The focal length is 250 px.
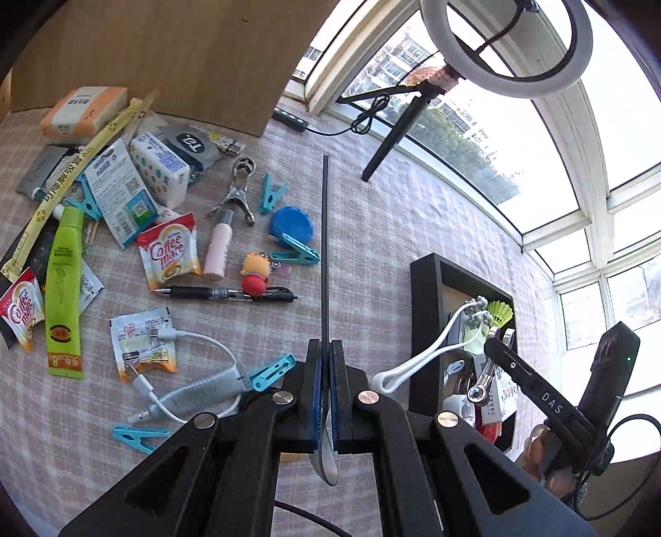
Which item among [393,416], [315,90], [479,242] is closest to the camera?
[393,416]

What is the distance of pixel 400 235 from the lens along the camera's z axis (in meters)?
0.37

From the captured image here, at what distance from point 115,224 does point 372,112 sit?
1.124ft

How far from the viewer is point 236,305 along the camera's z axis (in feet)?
0.75

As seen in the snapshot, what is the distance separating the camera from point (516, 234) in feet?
2.36

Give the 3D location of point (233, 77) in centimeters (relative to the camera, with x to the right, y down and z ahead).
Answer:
(-10.9, -23.8, 21.1)

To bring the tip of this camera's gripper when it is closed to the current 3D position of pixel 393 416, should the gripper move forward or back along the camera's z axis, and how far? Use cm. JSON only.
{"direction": "back", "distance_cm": 6.6}

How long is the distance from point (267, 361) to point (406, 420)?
185 mm

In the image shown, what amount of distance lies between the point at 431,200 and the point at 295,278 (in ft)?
1.15

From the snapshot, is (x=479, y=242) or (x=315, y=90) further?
(x=479, y=242)

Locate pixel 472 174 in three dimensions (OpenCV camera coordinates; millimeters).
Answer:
(375, -270, 533)

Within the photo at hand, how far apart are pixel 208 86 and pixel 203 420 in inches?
13.10

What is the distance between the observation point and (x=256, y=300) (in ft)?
0.77

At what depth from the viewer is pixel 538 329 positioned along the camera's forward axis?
679 mm

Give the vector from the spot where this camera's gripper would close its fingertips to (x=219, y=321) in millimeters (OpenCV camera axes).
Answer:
(-97, 3, 84)

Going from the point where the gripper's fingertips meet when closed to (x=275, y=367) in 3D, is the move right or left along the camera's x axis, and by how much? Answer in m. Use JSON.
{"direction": "left", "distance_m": 0.045}

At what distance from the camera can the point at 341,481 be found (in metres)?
0.22

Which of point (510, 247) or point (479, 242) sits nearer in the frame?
point (479, 242)

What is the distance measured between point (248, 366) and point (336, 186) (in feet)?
0.84

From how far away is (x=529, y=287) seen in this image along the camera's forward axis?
2.300 feet

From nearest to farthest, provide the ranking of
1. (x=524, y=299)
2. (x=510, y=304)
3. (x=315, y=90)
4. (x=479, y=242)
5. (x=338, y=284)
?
1. (x=338, y=284)
2. (x=315, y=90)
3. (x=510, y=304)
4. (x=479, y=242)
5. (x=524, y=299)

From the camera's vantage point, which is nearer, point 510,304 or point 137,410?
point 137,410

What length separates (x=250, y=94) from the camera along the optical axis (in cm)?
23.6

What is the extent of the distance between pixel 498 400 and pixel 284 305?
1.100 ft

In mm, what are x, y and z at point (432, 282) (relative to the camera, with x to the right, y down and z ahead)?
(141, 3, 318)

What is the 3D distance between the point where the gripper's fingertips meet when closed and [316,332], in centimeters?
13.1

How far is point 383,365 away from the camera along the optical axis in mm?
290
